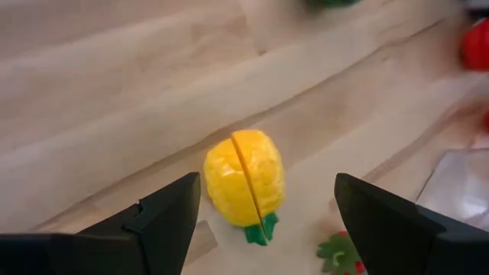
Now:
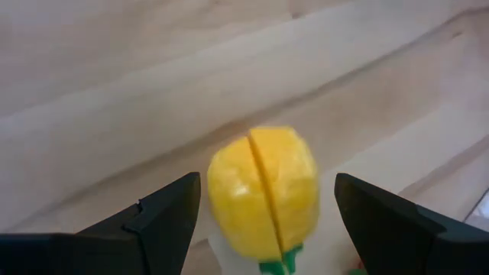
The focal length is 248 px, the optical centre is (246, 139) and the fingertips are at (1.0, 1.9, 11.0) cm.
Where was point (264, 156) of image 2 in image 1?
[242, 148]
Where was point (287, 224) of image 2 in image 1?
[260, 192]
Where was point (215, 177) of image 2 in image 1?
[209, 166]
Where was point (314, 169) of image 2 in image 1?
[277, 155]
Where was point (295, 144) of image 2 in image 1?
[263, 139]
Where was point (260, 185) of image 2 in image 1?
[240, 166]
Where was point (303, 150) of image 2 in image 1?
[269, 142]
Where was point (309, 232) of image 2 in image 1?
[278, 200]
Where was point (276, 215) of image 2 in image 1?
[252, 186]
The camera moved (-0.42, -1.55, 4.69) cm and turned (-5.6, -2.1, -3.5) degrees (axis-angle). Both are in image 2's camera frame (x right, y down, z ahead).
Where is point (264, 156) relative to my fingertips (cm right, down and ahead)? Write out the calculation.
Same point in image 1: (242, 148)
Lens distortion: small
Without the rotation = (242, 148) rotated by (5.6, 2.1, 3.5) degrees = (251, 124)
Parallax in y = 124 − 156 = -32 px
Pixels from centre = 124 − 139 = -15 px
Depth = (focal length × move down − pixels from centre × move ahead) / parallax = (248 × (-1.55) − (-15) × 4.69) / (-32) = (-384.4 − (-70.35)) / (-32) = -314.05 / (-32) = 9.8 cm
Right of the camera = (x − centre x) × depth / focal length = (264 − 246) × 9.8 / 248 = 0.7 cm
Down from the camera = (y − centre y) × depth / focal length = (156 − 139) × 9.8 / 248 = 0.7 cm
From the fingertips = (right, down, depth) − fingertips = (0.7, 0.7, 9.8) − (1.0, 1.9, 11.0) = (-0.3, -1.2, -1.2) cm
Between the fingers? maybe
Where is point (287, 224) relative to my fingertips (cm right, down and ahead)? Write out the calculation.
Same point in image 1: (260, 192)
Lens distortion: small
Without the rotation = (260, 192) rotated by (5.6, 2.1, 3.5) degrees = (266, 168)
Parallax in y = 168 − 224 = -56 px
Pixels from centre = 168 − 139 = 29 px
Depth = (focal length × move down − pixels from centre × move ahead) / parallax = (248 × (-1.55) − 29 × 4.69) / (-56) = (-384.4 − 136.01) / (-56) = -520.41 / (-56) = 9.3 cm
Right of the camera = (x − centre x) × depth / focal length = (287 − 246) × 9.3 / 248 = 1.5 cm
Down from the camera = (y − centre y) × depth / focal length = (224 − 139) × 9.3 / 248 = 3.2 cm
From the fingertips = (right, down, depth) − fingertips = (1.5, 3.2, 9.3) − (1.0, 1.9, 11.0) = (0.5, 1.3, -1.7) cm
Between the fingers? yes
